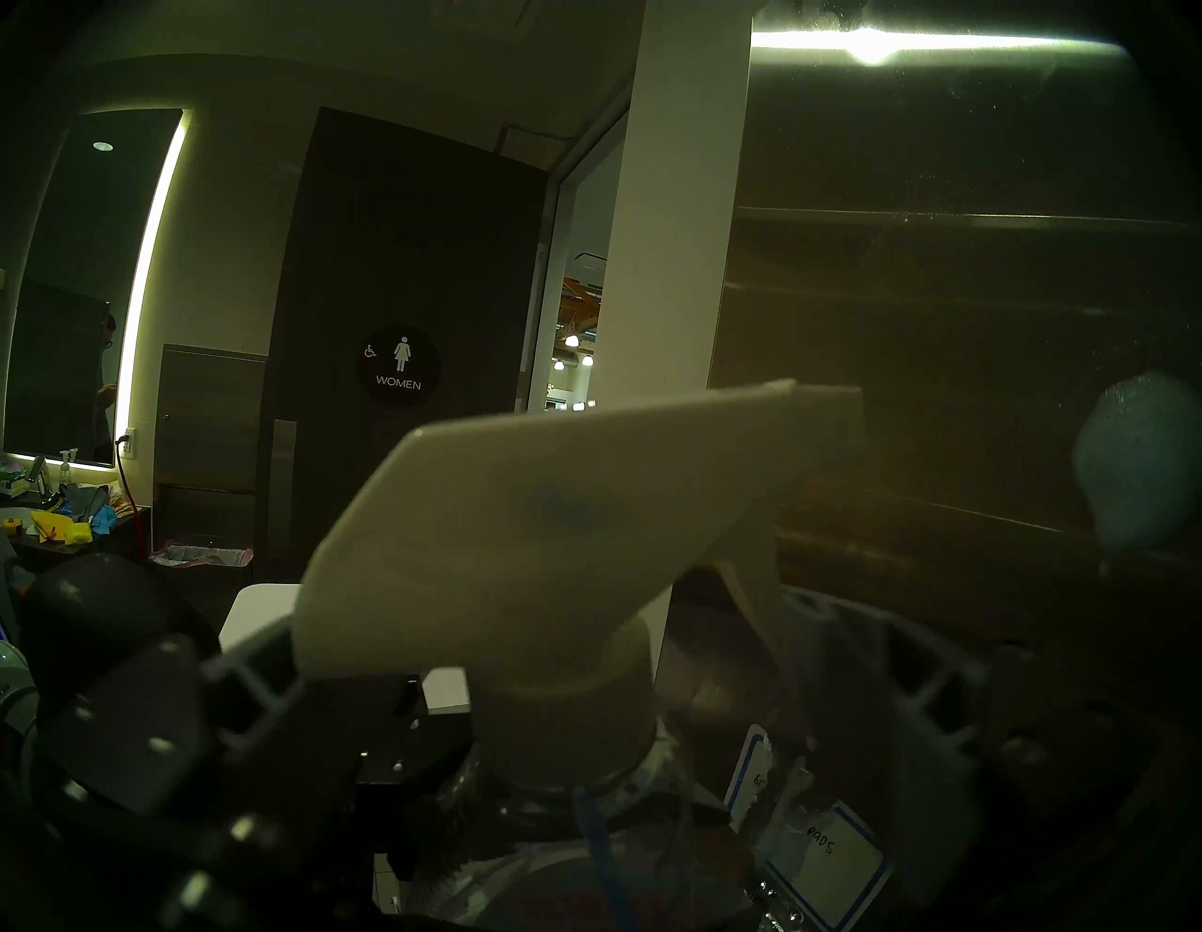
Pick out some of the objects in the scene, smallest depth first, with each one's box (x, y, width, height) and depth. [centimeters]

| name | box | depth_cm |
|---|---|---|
| metal trash bin | [148, 542, 106, 92] | 154.8 |
| dark door | [256, 109, 291, 471] | 160.5 |
| women restroom sign | [357, 325, 84, 82] | 162.6 |

